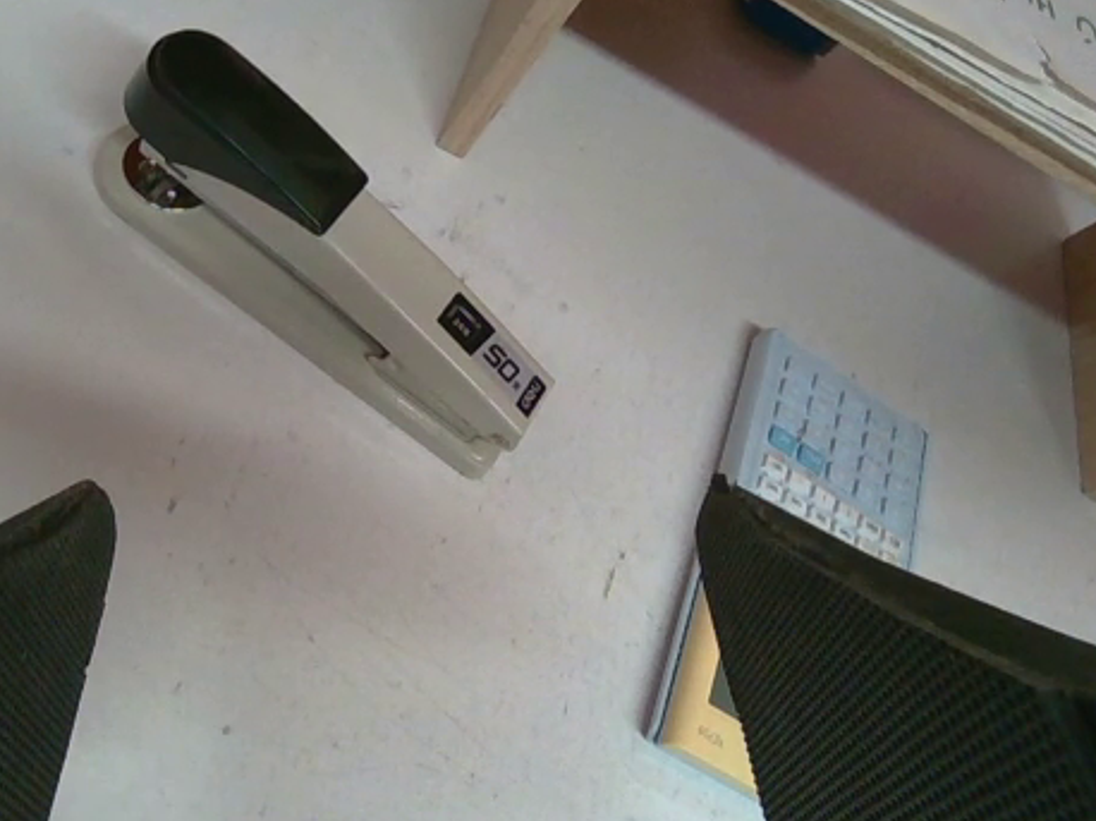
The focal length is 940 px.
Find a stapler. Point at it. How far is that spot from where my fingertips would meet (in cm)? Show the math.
Where the fingertips would meet: pixel (403, 502), depth ≈ 14.9 cm
Stapler: pixel (226, 173), depth ≈ 24.7 cm
Ahead = object depth - fingertip depth = 24.7 - 14.9 = 9.8 cm
Right of the fingertips ≈ -4.8 cm
Down from the fingertips ≈ -7.5 cm
Distance = √(ahead² + right² + down²) = √(9.8² + (-4.8)² + (-7.5)²) = 13.2 cm
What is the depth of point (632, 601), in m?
0.299
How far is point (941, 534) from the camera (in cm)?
36.4
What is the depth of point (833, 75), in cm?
45.3
